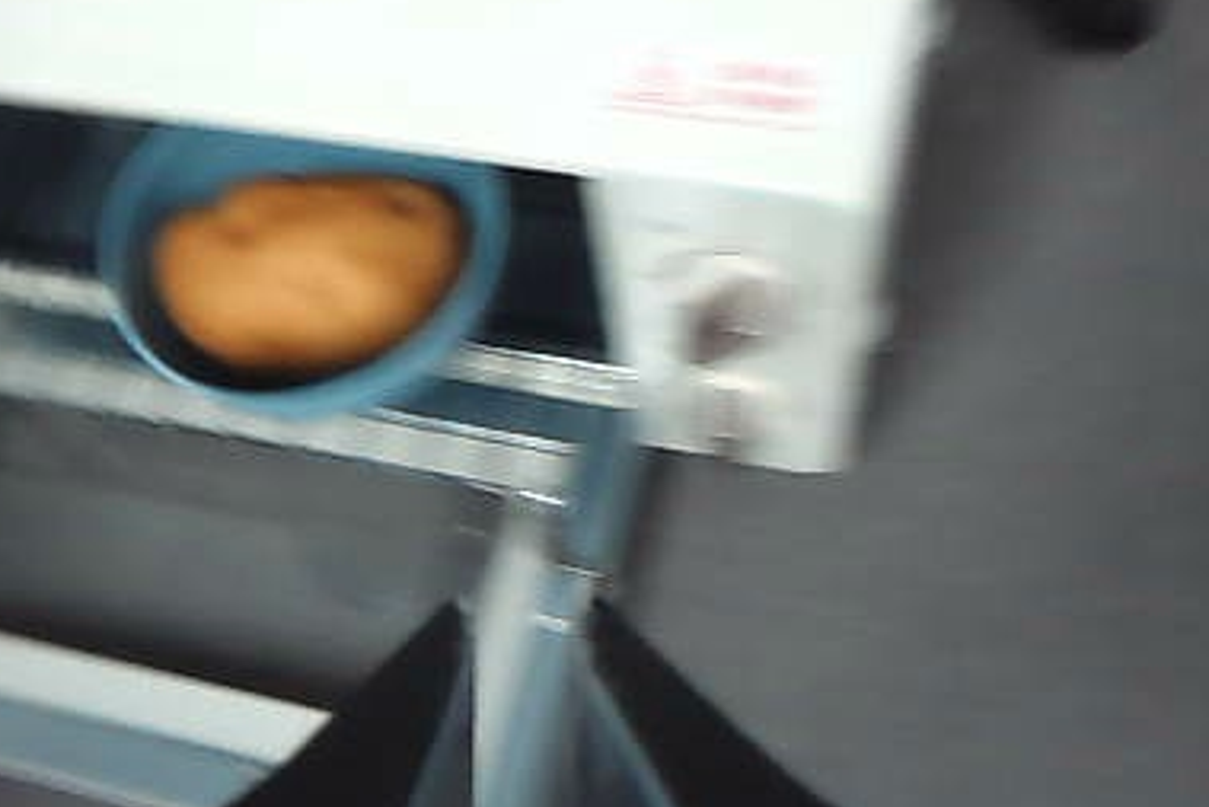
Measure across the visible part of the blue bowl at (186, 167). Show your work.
Physical size: about 11.7 cm
Edge pixels: (95, 251), (487, 304)
Size in the image = sqrt((487 - 95)^2 + (304 - 251)^2) = 396 px
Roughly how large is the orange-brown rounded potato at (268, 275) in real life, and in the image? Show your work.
Physical size: about 8.9 cm
Edge pixels: (158, 281), (457, 267)
Size in the image = sqrt((457 - 158)^2 + (281 - 267)^2) = 299 px
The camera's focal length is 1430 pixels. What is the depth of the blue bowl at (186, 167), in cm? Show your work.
Distance from the camera = focal length * physical size / size in the image = 1430 * 11.7 / 396 = 42.2 cm
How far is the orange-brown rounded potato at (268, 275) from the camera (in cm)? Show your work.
Distance from the camera = focal length * physical size / size in the image = 1430 * 8.9 / 299 = 42.6 cm
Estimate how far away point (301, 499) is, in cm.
54.0
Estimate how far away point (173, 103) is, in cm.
36.6
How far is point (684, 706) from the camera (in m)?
0.106
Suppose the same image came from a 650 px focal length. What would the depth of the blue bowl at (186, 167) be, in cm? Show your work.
Distance from the camera = focal length * physical size / size in the image = 650 * 11.7 / 396 = 19.2 cm
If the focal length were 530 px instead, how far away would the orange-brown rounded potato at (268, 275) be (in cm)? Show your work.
Distance from the camera = focal length * physical size / size in the image = 530 * 8.9 / 299 = 15.8 cm
